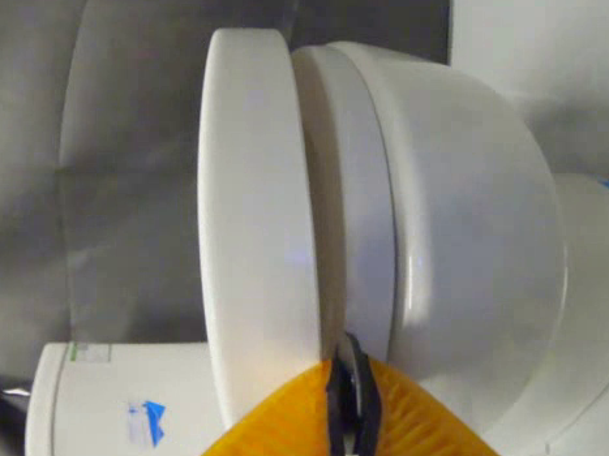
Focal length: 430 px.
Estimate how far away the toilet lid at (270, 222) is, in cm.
14.0
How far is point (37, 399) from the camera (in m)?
0.340
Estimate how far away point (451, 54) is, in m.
0.754
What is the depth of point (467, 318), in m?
0.150
